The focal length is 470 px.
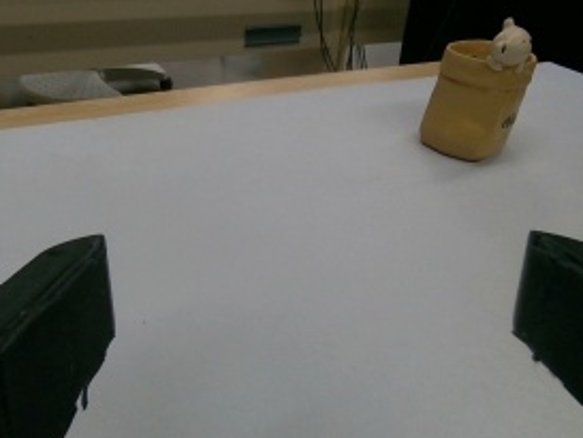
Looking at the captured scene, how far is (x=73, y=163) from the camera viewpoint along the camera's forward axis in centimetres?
33.1

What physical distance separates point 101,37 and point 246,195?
1227 mm

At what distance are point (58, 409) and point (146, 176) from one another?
272 mm

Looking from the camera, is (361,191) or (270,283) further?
(361,191)

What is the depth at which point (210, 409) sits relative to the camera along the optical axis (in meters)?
0.18

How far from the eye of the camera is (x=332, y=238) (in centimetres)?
28.7

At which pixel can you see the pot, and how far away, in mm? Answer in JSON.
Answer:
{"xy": [475, 99], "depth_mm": 364}

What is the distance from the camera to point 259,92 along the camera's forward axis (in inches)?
20.85

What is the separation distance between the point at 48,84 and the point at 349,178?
1728mm

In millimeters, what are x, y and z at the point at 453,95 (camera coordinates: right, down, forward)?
(126, -97, 372)

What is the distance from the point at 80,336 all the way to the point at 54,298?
0.035ft

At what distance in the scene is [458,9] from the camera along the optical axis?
4.335 feet

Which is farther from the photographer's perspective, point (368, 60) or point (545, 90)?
point (368, 60)

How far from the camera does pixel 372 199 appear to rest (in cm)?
32.6

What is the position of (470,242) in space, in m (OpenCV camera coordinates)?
(0.111, 0.015, 0.296)

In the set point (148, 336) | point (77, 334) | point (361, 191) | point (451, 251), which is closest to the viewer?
point (77, 334)

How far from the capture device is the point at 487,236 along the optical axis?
30.3 cm

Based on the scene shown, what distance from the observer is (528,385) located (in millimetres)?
211
